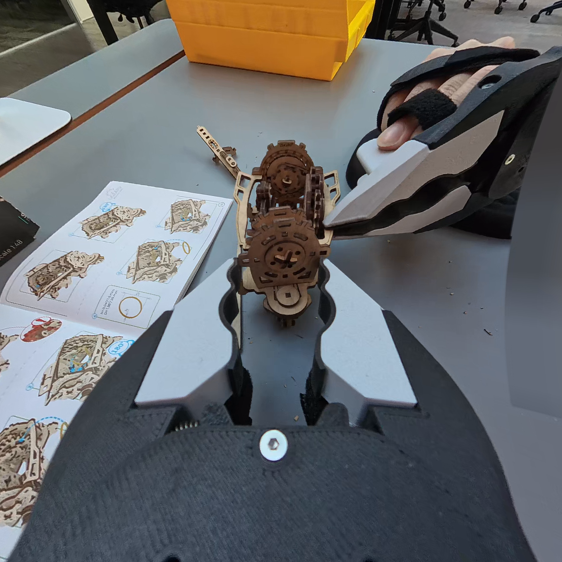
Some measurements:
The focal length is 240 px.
<question>Between pixel x=337, y=247 and pixel x=177, y=163, which is at greater depth?</question>
<answer>pixel x=177, y=163</answer>
<question>Report the depth value at pixel x=116, y=79. Say it as you would aloud.</question>
<answer>thirty-nine centimetres</answer>
<question>What's the camera's distance to pixel x=445, y=166? Say it as you would aloud.</question>
<answer>thirteen centimetres</answer>
